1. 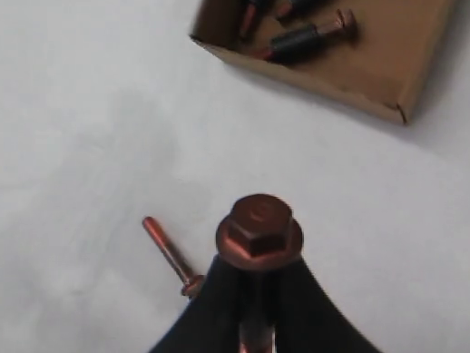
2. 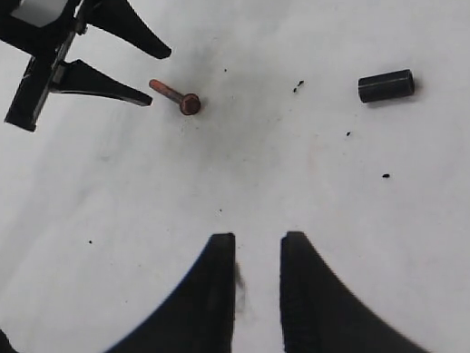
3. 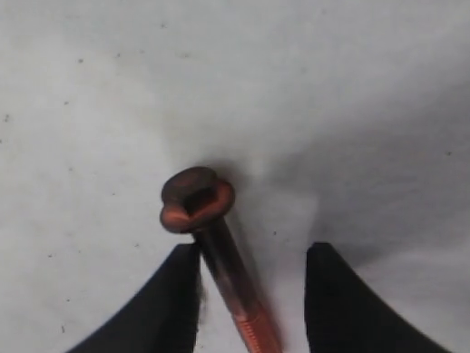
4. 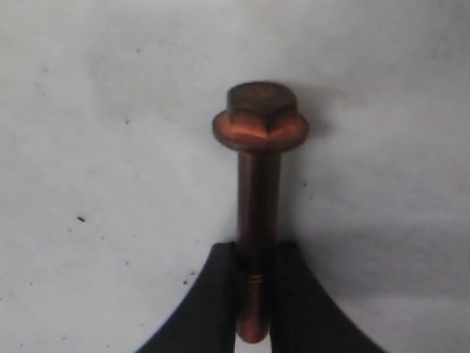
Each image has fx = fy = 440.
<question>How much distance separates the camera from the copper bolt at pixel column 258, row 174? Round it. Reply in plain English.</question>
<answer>Looking through the camera, the copper bolt at pixel column 258, row 174 is about 9 cm away.</answer>
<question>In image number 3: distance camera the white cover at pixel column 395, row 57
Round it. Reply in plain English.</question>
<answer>The white cover at pixel column 395, row 57 has a depth from the camera of 9 cm.</answer>
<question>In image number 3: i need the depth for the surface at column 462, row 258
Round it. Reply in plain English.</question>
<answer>The surface at column 462, row 258 appears at a camera distance of 11 cm.</answer>
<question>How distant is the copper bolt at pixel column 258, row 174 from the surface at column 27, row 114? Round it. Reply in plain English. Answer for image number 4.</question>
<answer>The vector from the surface at column 27, row 114 to the copper bolt at pixel column 258, row 174 has a length of 7 cm.</answer>
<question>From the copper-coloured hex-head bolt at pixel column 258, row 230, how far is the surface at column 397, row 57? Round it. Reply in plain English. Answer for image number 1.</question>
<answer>Between the copper-coloured hex-head bolt at pixel column 258, row 230 and the surface at column 397, row 57, the distance is 24 cm.</answer>
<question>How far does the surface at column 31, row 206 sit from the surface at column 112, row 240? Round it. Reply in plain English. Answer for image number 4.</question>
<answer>The actual distance between the surface at column 112, row 240 and the surface at column 31, row 206 is close to 3 cm.</answer>
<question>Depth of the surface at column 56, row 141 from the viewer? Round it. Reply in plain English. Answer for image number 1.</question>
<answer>The surface at column 56, row 141 is at a depth of 40 cm.</answer>
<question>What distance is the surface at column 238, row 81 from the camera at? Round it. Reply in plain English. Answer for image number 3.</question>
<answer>The surface at column 238, row 81 sits 11 cm from the camera.</answer>
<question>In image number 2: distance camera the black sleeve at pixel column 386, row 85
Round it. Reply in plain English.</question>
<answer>Judging by eye, the black sleeve at pixel column 386, row 85 is 30 cm from the camera.</answer>
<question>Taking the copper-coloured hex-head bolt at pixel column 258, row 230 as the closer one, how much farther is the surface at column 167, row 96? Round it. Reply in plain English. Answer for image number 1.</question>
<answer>The surface at column 167, row 96 is more remote from the camera than the copper-coloured hex-head bolt at pixel column 258, row 230 by 27 cm.</answer>
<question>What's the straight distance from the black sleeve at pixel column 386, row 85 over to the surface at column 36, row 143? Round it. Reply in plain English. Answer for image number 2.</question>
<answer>The distance separating the black sleeve at pixel column 386, row 85 and the surface at column 36, row 143 is roughly 41 cm.</answer>
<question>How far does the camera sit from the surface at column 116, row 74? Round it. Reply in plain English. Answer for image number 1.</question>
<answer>The photo places the surface at column 116, row 74 at a depth of 38 cm.</answer>
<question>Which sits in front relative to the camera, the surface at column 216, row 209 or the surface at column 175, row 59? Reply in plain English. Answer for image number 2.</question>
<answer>Weighing the surface at column 216, row 209 against the surface at column 175, row 59 for camera distance, the nearer is the surface at column 216, row 209.</answer>
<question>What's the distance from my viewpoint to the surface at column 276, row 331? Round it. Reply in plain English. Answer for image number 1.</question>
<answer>The camera depth at the surface at column 276, row 331 is 10 cm.</answer>
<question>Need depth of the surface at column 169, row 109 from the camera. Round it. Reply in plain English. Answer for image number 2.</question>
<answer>The surface at column 169, row 109 lies at roughly 43 cm from the camera.</answer>
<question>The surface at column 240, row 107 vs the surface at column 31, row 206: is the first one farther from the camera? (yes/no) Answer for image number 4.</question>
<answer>No</answer>
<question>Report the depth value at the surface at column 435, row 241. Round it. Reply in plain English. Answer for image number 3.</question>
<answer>The estimated depth of the surface at column 435, row 241 from the camera is 11 cm.</answer>
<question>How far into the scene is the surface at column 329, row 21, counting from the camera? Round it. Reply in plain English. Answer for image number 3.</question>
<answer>From where the picture was taken, the surface at column 329, row 21 is about 9 cm away.</answer>
